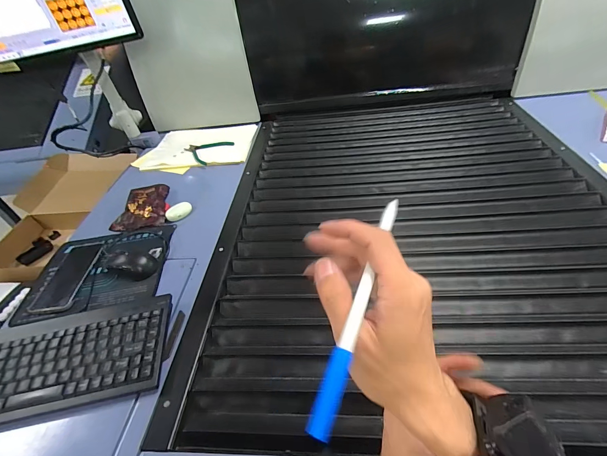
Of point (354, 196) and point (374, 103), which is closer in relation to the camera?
point (354, 196)

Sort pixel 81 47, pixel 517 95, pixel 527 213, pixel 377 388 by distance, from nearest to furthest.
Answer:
1. pixel 377 388
2. pixel 527 213
3. pixel 81 47
4. pixel 517 95

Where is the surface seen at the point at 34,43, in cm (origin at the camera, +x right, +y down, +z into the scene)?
(-68.1, -46.6, 77.6)

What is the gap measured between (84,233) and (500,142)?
1.029 meters

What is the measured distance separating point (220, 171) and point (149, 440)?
618 millimetres

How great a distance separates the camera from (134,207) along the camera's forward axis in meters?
0.758

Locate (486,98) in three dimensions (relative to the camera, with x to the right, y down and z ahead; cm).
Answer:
(57.9, -40.9, 96.6)

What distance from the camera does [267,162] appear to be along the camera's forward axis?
855 millimetres

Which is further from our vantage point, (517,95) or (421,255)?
(517,95)

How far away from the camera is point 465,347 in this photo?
0.433m

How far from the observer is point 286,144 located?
93.3 centimetres

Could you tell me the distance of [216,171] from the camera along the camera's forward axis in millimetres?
832

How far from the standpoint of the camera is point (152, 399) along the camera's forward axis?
0.410m

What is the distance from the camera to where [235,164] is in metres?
0.849

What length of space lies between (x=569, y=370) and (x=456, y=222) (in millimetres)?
286

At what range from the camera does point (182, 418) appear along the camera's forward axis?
1.290 ft

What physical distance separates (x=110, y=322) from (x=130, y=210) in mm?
355

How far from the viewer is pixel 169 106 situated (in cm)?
100.5

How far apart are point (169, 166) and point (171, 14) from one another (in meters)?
0.422

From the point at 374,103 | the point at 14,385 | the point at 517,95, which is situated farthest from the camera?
the point at 374,103

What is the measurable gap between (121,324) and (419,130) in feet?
2.806

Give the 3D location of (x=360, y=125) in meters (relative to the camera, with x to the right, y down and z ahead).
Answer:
(0.183, -0.324, 0.972)

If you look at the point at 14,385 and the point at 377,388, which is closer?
the point at 377,388
